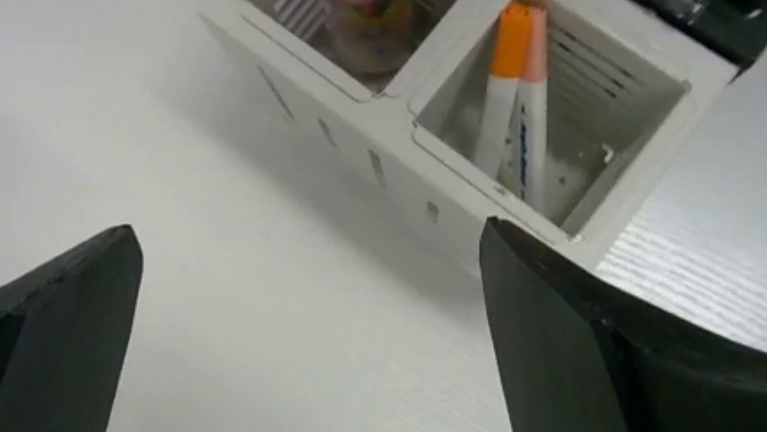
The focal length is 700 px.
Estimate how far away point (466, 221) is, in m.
0.273
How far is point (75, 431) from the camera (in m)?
0.111
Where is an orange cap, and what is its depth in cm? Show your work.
Position in the image: (513, 36)
Edge pixels: (506, 77), (519, 5)
Size in pixels = √((519 − 506)² + (77 − 5)²) = 73 px
Physical size ≈ 2.9 cm
Depth = focal length × physical size / size in pixels = 700 × 2.9 / 73 = 27.8 cm
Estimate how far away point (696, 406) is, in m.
0.061
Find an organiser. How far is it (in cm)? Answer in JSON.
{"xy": [647, 48], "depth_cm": 26.3}
